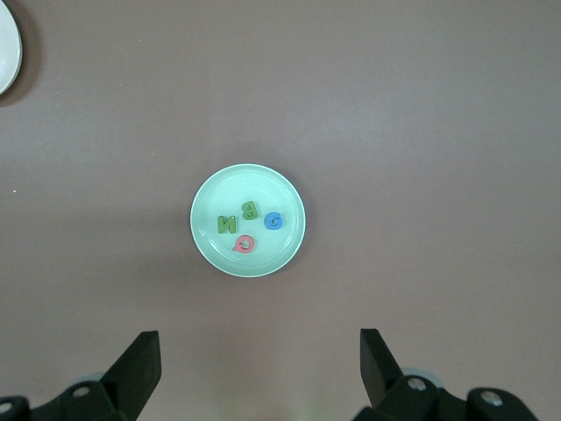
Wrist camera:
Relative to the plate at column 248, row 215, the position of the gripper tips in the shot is lower.
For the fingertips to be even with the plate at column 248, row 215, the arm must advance 17 inches.
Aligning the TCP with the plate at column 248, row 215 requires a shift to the left.
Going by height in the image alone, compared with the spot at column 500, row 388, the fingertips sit higher.
